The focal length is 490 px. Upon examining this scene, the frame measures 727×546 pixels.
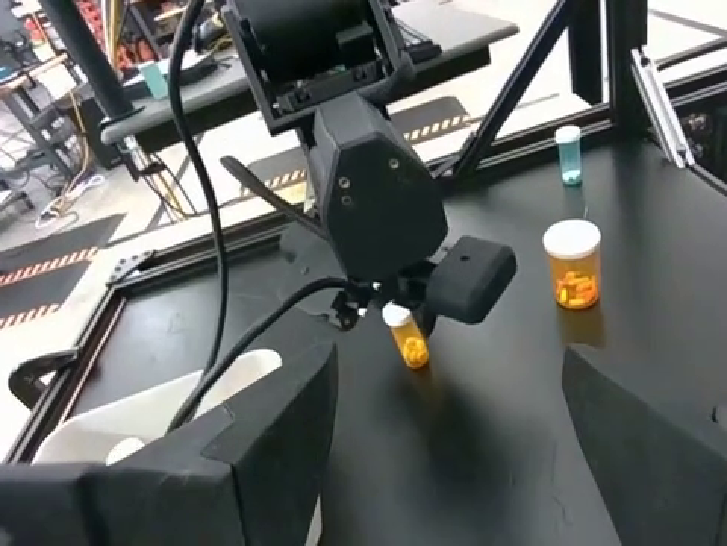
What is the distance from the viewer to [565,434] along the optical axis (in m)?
0.339

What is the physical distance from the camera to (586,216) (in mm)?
513

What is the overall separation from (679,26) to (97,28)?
11.073 ft

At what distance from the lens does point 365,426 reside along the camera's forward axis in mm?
406

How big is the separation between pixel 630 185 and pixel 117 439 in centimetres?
56.4

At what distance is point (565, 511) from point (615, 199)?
353 millimetres

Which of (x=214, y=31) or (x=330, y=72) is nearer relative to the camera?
(x=330, y=72)

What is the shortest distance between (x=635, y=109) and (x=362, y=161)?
20.94 inches

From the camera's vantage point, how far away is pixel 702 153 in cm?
64.6

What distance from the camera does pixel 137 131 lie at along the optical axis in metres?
0.889

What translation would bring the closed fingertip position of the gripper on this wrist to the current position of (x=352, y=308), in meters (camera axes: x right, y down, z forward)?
(-0.027, 0.002, 0.201)

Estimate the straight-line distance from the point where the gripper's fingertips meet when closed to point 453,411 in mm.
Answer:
297

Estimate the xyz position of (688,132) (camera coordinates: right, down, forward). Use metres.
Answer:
(0.446, -0.193, 0.631)

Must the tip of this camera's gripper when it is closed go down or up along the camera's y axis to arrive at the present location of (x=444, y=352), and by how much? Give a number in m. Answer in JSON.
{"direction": "down", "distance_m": 0.052}

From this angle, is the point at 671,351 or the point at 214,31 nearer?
the point at 671,351

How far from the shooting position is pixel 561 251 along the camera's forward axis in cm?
38.7

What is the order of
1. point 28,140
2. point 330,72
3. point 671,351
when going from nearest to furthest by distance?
point 330,72 → point 671,351 → point 28,140

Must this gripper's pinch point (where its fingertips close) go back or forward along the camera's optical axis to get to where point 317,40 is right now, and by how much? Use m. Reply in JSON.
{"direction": "forward", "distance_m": 0.142}

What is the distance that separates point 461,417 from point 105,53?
2.640 ft

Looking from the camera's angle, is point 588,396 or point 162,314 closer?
point 588,396

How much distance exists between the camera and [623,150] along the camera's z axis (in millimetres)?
587

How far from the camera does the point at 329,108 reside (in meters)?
0.246

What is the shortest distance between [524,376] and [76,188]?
14.086 feet

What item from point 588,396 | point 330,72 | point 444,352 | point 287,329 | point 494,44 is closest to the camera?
point 588,396

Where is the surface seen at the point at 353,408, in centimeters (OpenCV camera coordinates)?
(-0.7, 11.7, 42.4)

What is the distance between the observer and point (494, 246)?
1.055 feet

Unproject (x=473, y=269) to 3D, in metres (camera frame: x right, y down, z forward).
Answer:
(0.071, -0.002, 0.310)
